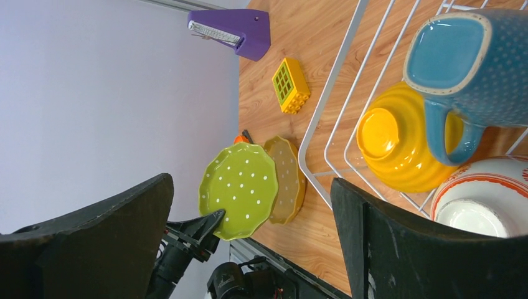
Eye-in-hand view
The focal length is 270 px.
Please tell me how long the small yellow grid block is. Round it.
4in
How far is the small yellow grid block from where the picture was taken? Round it.
20in
please estimate depth for the cup at column 466, row 59
Round it.
6in
